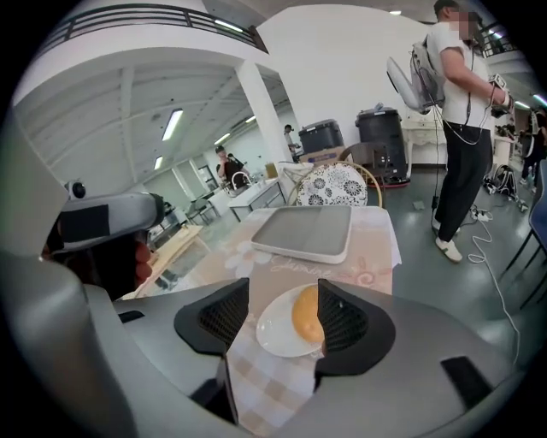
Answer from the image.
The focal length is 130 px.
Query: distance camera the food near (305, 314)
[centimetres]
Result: 16.2
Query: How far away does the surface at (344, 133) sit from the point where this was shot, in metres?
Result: 1.851
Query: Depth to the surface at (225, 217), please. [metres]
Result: 3.523
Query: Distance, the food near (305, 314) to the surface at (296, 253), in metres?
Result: 0.167
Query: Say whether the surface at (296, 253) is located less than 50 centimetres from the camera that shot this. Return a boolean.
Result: True
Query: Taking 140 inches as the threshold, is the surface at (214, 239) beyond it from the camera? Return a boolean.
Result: False
